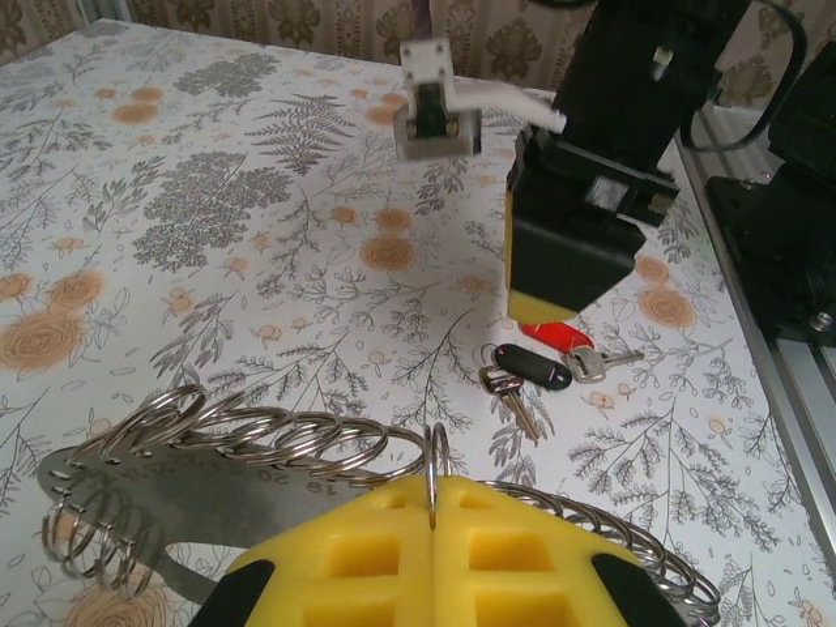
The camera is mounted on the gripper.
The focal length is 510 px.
**Question:** how far to the red-headed key at pixel (x=558, y=336) from the fingertips
A: 6.5 inches
B: 9.8 inches
C: 4.4 inches
**Answer:** B

